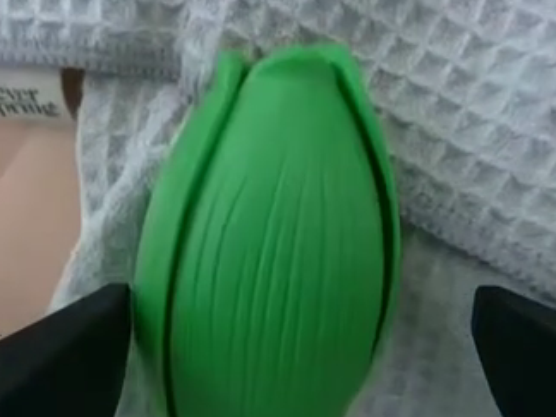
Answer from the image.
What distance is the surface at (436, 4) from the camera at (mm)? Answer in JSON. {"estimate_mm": 110}
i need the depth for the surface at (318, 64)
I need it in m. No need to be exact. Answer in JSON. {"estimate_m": 0.10}
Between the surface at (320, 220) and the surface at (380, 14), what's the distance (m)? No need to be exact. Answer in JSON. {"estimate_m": 0.04}
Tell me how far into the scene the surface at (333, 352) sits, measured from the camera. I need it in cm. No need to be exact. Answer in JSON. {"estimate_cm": 10}
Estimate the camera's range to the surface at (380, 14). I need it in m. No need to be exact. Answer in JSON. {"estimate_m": 0.11}
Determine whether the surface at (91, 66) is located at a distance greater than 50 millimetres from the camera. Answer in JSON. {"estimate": true}
